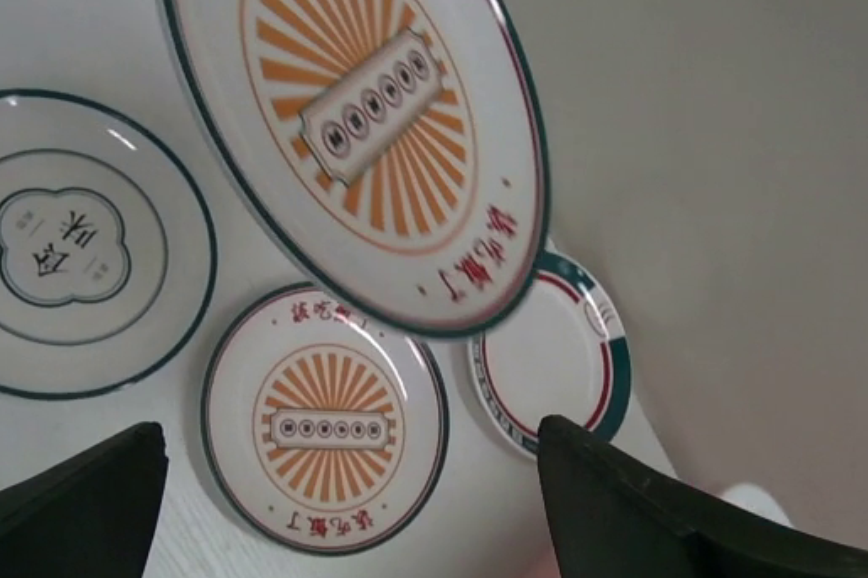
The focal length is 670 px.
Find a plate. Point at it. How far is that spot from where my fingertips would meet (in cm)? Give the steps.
Where the fingertips would meet: pixel (350, 434), depth ≈ 14.9 cm
Plate: pixel (39, 246), depth ≈ 37.6 cm
Ahead = object depth - fingertip depth = 37.6 - 14.9 = 22.7 cm
Right of the fingertips ≈ -18.5 cm
Down from the fingertips ≈ -7.7 cm
Straight-line distance = √(ahead² + right² + down²) = √(22.7² + (-18.5)² + (-7.7)²) = 30.3 cm
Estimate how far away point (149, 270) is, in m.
0.404
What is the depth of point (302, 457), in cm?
43.1
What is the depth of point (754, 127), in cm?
43.7
